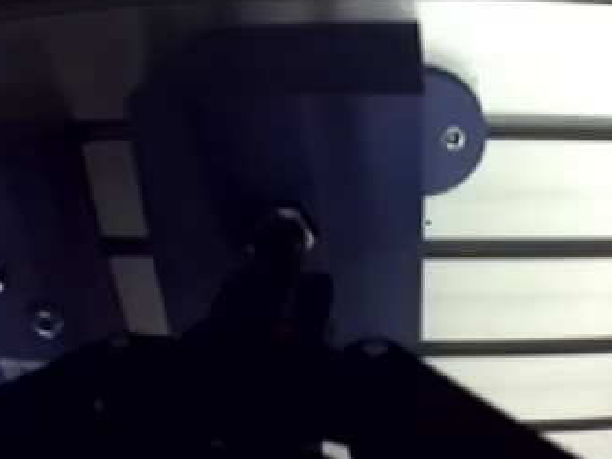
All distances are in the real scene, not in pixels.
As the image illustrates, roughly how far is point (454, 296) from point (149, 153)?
0.476ft

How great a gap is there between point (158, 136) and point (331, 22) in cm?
7.6

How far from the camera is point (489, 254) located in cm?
26.3

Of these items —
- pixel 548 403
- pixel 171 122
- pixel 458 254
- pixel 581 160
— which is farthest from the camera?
pixel 548 403

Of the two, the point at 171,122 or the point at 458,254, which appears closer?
the point at 171,122

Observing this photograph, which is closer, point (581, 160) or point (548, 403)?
point (581, 160)

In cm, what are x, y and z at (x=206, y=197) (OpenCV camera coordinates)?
(-2.5, -0.8, 18.0)

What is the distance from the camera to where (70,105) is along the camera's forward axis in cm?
24.9

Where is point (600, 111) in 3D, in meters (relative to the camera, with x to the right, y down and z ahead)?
(0.100, -0.041, 0.225)

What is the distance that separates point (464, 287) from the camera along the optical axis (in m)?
0.270

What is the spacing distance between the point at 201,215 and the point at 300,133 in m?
0.036

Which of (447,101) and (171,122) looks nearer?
(171,122)

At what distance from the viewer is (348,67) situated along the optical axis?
18.1cm

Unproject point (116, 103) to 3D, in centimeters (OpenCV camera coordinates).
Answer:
(-6.9, -4.5, 24.7)

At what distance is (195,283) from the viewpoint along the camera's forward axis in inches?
7.64

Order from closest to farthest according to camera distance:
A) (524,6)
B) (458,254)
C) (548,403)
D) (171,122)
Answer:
(171,122) < (524,6) < (458,254) < (548,403)

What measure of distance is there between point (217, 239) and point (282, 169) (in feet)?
0.090

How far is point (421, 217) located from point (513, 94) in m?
0.078

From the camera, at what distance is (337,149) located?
169 millimetres

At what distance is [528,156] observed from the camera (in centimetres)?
23.8

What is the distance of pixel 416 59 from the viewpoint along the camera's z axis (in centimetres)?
18.1

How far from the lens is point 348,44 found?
0.196 metres

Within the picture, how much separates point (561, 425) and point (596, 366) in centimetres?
4.3
